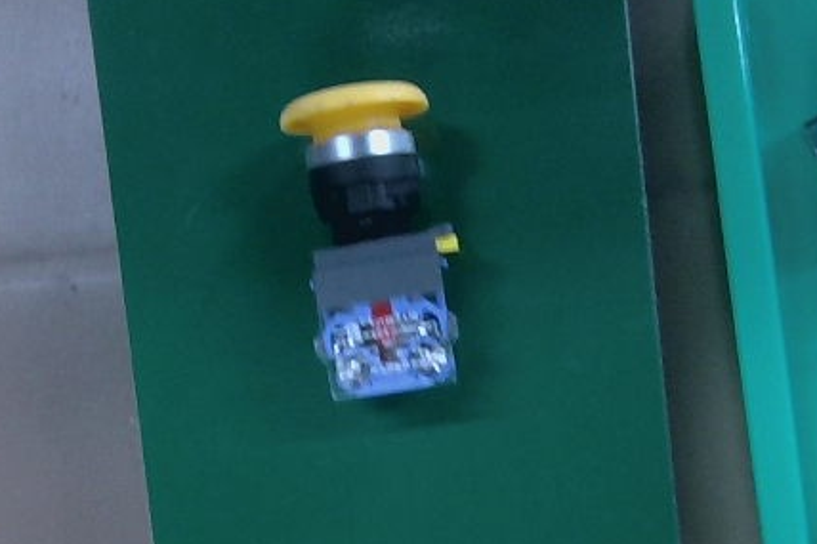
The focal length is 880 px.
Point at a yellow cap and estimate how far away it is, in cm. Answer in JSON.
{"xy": [369, 104], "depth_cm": 22.3}
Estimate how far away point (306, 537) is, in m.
0.249
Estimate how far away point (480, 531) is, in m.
0.246
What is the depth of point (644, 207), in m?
0.239
